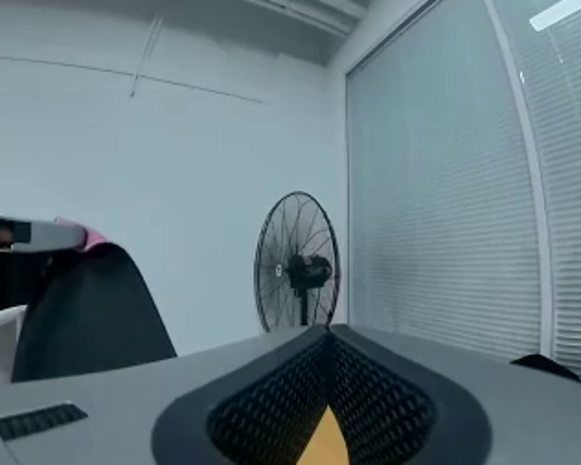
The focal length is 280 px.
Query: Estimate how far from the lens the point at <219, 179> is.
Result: approx. 1.54 m
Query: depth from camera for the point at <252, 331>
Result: approx. 1.53 m
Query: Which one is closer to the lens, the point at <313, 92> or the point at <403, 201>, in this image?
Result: the point at <403, 201>
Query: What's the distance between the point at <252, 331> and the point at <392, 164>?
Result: approx. 1.15 m
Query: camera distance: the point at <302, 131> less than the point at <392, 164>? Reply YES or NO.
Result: NO
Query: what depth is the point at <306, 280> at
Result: approx. 1.28 m
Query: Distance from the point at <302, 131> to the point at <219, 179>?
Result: approx. 0.62 m
